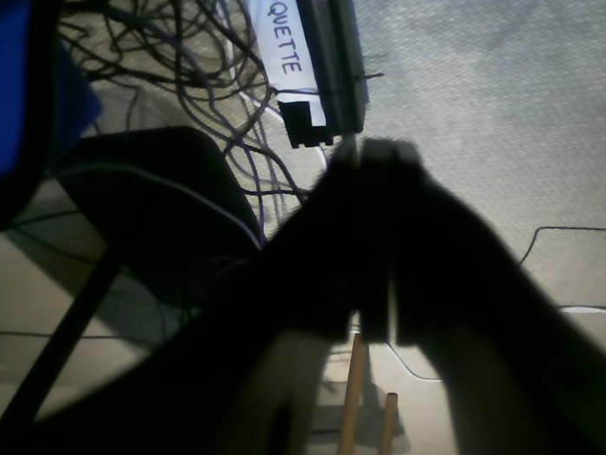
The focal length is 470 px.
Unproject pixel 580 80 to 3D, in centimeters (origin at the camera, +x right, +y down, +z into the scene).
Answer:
(35.3, -18.7, 54.6)

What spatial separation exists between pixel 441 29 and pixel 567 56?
162mm

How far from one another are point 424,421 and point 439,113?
1077 mm

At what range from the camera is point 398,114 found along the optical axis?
624 millimetres

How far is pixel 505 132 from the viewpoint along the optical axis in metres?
0.614

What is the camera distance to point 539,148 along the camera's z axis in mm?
619

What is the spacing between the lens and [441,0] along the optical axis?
51.7 centimetres

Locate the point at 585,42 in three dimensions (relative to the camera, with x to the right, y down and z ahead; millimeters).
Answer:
(341, -223, 515)

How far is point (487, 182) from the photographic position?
671 mm

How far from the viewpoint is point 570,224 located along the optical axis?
0.699 metres

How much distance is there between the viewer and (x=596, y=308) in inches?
31.88

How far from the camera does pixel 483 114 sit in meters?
0.602

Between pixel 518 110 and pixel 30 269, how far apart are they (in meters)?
0.988

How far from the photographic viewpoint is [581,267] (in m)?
0.754

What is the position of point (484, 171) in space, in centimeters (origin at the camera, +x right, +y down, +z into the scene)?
(26.7, -8.2, 66.0)
